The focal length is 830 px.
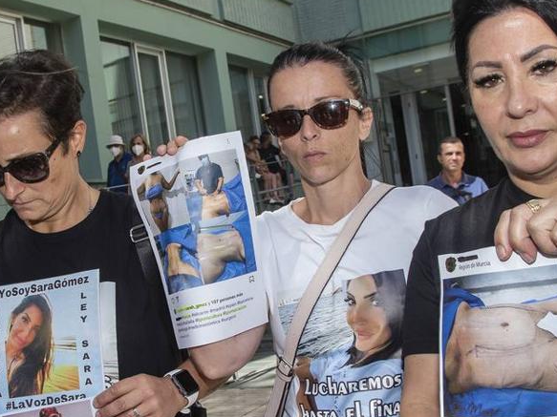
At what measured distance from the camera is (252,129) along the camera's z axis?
17.6 meters

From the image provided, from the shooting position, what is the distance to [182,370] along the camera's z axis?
206cm

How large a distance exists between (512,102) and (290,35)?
1796 cm

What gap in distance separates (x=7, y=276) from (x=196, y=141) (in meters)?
0.65

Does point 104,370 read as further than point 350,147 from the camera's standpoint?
No

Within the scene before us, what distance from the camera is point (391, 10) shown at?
1874cm

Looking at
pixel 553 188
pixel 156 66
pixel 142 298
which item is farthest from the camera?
pixel 156 66

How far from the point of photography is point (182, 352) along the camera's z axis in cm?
216

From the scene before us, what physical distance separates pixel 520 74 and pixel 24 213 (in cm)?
126

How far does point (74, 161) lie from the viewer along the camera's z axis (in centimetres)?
226

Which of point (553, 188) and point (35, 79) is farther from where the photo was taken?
point (35, 79)

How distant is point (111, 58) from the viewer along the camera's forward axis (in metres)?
13.6

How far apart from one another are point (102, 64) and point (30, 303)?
11.5m

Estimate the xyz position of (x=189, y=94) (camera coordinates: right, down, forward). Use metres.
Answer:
(-1.70, -2.17, 15.87)

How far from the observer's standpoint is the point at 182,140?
2.07 metres

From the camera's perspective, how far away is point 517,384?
1.44 m

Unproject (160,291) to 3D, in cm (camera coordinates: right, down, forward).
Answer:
(-30, 21, 211)

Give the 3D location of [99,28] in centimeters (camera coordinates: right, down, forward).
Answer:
(-284, -287, 1310)

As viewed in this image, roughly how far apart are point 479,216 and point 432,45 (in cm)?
1744

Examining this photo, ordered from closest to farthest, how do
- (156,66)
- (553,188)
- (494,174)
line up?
(553,188)
(156,66)
(494,174)

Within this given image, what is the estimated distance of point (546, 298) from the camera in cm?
146

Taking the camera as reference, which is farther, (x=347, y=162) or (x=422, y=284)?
(x=347, y=162)

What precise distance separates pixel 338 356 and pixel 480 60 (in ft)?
2.66
